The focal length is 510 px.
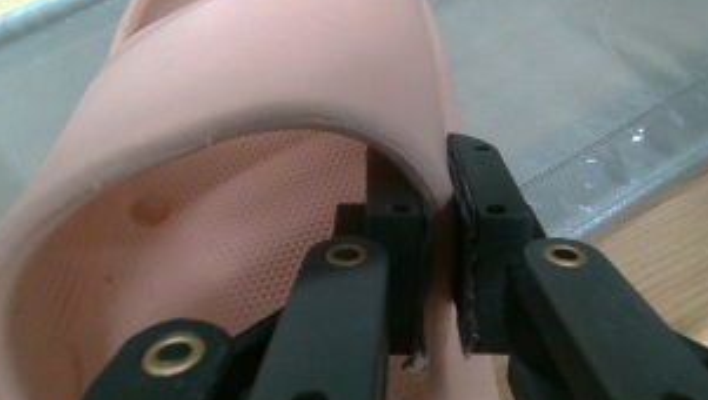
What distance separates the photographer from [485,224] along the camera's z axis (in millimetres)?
80

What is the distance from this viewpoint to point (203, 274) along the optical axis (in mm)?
130

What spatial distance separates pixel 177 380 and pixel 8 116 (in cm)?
24.8

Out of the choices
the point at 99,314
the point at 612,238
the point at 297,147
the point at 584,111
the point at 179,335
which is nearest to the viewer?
the point at 179,335

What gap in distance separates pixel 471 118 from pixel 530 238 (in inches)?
5.08

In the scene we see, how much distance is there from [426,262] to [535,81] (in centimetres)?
14.8

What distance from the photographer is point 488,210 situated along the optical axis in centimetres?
8.4

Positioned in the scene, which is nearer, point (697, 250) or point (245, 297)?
point (245, 297)

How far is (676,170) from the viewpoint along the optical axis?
0.561 ft

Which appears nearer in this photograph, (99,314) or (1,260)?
(1,260)

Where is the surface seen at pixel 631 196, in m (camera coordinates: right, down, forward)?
(0.096, -0.001, 0.170)

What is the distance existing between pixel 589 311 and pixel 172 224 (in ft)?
0.36

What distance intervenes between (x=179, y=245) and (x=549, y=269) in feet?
0.32

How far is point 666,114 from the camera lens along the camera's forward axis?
0.18 metres

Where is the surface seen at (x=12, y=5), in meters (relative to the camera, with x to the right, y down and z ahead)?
(-0.193, -0.110, 0.299)

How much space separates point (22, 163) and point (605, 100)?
250mm

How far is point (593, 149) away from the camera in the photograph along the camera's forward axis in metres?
0.18

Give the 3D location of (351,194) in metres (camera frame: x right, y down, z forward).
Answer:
(0.000, -0.002, 0.125)

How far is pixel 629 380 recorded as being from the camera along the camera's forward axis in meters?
0.05

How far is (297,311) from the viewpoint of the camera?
0.07 metres

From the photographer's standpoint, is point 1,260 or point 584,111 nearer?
point 1,260

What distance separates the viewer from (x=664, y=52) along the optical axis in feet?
0.66

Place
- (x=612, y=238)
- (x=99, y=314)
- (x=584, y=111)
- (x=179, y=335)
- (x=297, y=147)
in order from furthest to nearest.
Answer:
(x=584, y=111)
(x=612, y=238)
(x=297, y=147)
(x=99, y=314)
(x=179, y=335)
